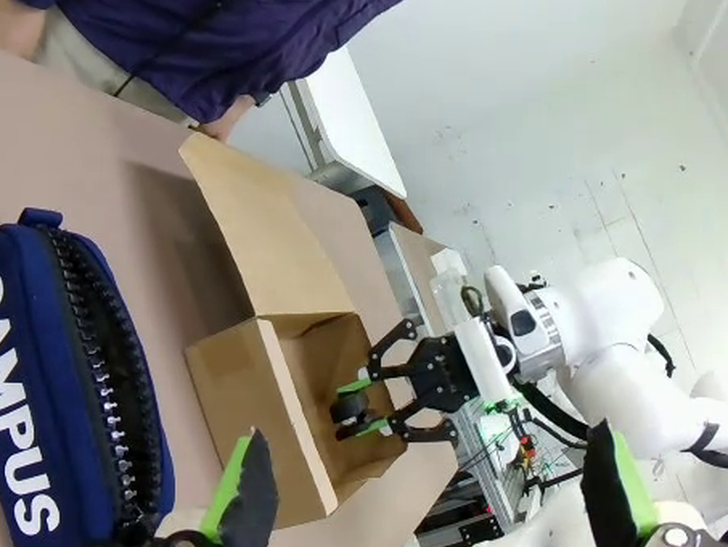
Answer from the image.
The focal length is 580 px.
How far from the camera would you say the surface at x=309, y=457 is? Around 478 mm.
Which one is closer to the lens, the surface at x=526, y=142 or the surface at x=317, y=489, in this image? The surface at x=317, y=489.
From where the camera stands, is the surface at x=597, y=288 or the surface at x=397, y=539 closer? The surface at x=597, y=288.
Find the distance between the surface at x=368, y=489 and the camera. Around 737 mm.
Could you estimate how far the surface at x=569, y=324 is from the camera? Around 563 mm.
